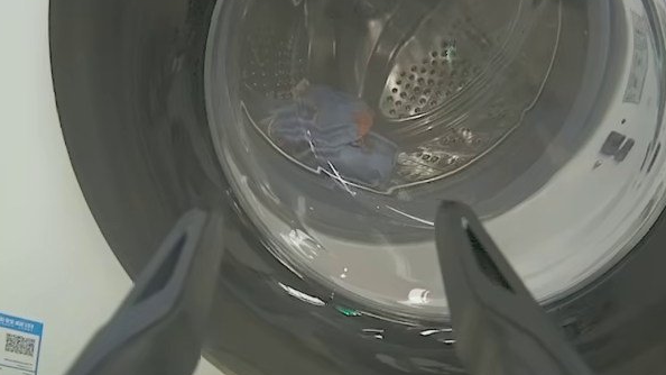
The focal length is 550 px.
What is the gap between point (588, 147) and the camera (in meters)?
0.427

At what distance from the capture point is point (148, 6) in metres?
0.321

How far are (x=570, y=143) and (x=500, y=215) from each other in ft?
0.273

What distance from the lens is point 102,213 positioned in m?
0.390

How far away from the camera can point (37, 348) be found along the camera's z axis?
0.504m

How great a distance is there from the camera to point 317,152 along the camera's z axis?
43.6cm

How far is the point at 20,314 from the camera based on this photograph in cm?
48.0

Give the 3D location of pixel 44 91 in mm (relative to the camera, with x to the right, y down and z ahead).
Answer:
(-198, -66, 372)

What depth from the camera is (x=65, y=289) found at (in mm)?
466

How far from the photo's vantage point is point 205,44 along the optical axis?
0.352m

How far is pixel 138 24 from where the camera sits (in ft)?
1.067

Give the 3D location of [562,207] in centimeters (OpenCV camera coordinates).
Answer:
(18.6, 1.6, 44.6)

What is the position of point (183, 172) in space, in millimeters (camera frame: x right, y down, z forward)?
(-104, -11, 385)

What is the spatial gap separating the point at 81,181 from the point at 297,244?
0.161m

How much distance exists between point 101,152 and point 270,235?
13.2 centimetres
